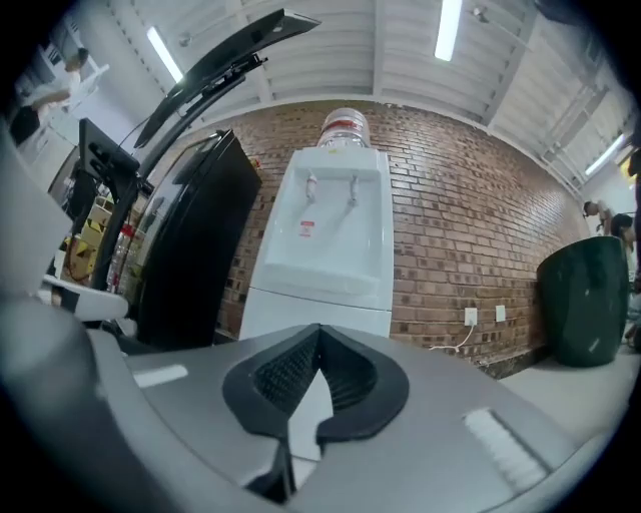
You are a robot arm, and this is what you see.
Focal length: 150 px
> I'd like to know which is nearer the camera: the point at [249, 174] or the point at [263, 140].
The point at [249, 174] is nearer.
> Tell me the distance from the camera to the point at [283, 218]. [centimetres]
The point at [283, 218] sits about 36 cm away.
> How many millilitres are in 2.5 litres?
There are 2,500 millilitres in 2.5 litres.
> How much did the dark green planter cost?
Can't tell from the photo.
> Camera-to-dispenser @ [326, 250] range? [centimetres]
Close to 34 cm.
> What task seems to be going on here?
Possibly approaching or using the water dispenser.
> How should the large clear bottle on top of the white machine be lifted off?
Upright, with a firm two-handed grip.
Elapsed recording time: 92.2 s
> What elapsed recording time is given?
The elapsed recording time is 92.2 seconds.
